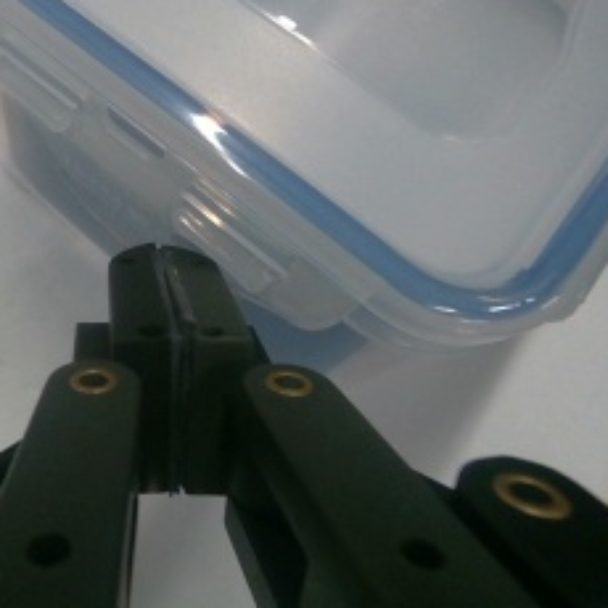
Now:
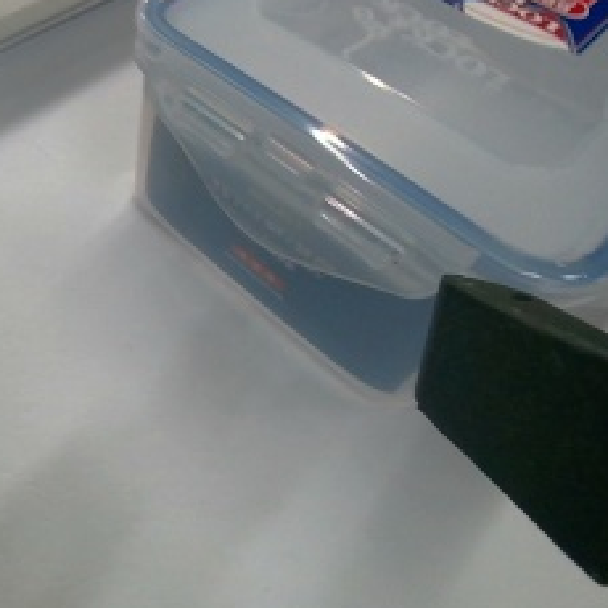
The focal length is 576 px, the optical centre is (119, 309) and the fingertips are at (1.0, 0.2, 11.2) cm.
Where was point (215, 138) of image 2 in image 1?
[42, 105]
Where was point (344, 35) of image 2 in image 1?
out of view
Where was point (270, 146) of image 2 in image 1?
[114, 120]
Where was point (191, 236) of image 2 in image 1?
[66, 211]
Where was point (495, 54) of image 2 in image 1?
out of view
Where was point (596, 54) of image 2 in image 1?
out of view
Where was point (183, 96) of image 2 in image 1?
out of view
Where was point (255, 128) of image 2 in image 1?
[92, 93]
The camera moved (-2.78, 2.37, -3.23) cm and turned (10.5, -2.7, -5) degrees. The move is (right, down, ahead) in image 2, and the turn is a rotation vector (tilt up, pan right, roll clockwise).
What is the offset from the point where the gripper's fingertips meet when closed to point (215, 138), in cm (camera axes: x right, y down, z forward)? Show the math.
In image 1: (42, 105)
Lens distortion: small
With the camera's turn undone = (42, 105) rotated by (-10.5, 2.7, 5) degrees = (85, 214)
Disparity in x = 85 - 215 = -130 px
Pixels from centre = 85 - 119 = -34 px
Depth = (focal length × move right - pixels from centre × move ahead) / disparity = (576 × (-2.78) - (-34) × (-3.23)) / (-130) = (-1601.28 - 109.82) / (-130) = -1711.1 / (-130) = 13.2 cm
Right of the camera = (x - centre x) × depth / focal length = (215 - 119) × 13.2 / 576 = 2.2 cm
Down from the camera = (y - centre y) × depth / focal length = (138 - 309) × 13.2 / 576 = -3.9 cm
From the fingertips = (right, down, depth) - fingertips = (2.2, -3.9, 13.2) - (1.0, 0.2, 11.2) = (1.2, -4.1, 2.0) cm
Between the fingers? no
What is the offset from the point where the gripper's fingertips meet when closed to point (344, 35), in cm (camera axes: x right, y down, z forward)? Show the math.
In image 1: out of view, so can't triangulate
Depth by eye ≈ 14.4 cm
Right of the camera = (x - centre x) × depth / focal length = (344 - 119) × 14.4 / 576 = 5.6 cm
Down from the camera = (y - centre y) × depth / focal length = (35 - 309) × 14.4 / 576 = -6.8 cm
From the fingertips = (right, down, depth) - fingertips = (5.6, -6.8, 14.4) - (1.0, 0.2, 11.2) = (4.6, -7.0, 3.2) cm
Between the fingers? no
